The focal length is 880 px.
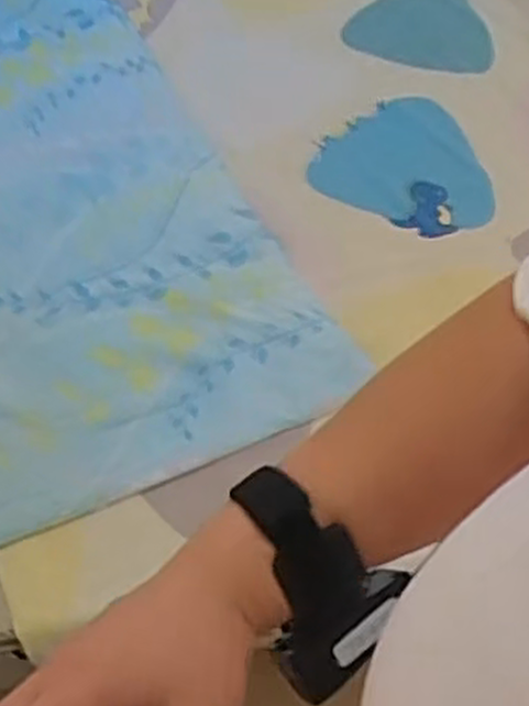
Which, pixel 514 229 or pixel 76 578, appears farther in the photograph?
pixel 514 229

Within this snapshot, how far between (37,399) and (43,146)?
42.0cm

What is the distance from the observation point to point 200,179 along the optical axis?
3.934ft

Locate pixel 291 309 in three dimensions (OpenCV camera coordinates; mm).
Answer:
(32, -52, 1090)

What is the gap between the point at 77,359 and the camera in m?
1.03

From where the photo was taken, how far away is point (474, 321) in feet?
1.26

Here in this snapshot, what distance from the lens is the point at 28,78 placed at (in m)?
1.32

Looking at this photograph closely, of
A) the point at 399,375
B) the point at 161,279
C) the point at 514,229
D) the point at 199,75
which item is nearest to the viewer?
the point at 399,375

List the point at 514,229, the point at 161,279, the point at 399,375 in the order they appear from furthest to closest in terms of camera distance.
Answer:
the point at 514,229, the point at 161,279, the point at 399,375

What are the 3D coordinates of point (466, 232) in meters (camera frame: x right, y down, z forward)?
(0.268, -0.159, 1.215)

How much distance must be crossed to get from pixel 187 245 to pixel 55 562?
46.2 cm

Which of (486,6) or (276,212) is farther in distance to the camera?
(486,6)

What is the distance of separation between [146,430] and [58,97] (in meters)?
0.59

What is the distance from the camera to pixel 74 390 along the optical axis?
1010 mm

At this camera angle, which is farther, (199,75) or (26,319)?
(199,75)

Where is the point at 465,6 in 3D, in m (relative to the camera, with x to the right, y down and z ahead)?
(0.312, -0.543, 1.447)

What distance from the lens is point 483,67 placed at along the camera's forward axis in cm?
142.0

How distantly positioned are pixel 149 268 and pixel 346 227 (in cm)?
27.1

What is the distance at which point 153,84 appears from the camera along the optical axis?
1368mm

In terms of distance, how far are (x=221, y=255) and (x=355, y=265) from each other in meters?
0.17

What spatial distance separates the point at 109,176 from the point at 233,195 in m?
0.17

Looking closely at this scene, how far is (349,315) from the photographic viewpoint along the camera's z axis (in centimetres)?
109.6

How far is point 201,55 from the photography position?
137.2 cm
